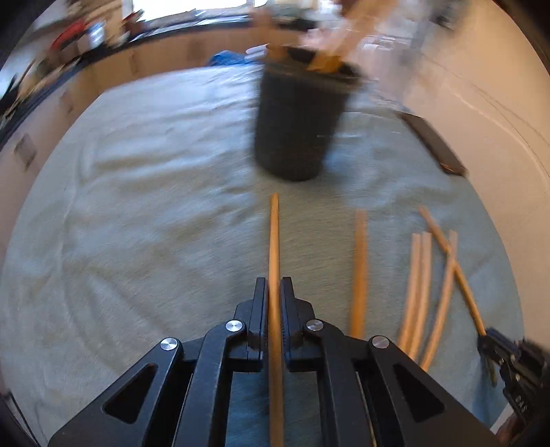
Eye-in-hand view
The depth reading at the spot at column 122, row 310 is 107 mm.
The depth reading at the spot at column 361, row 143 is 229 mm.
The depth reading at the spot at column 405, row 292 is 136 mm.
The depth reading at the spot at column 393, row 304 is 131 mm.
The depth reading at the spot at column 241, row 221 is 153 mm.
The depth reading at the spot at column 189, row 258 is 133 mm.
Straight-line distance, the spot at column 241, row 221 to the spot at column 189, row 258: 46 mm.
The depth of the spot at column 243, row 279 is 131 mm.
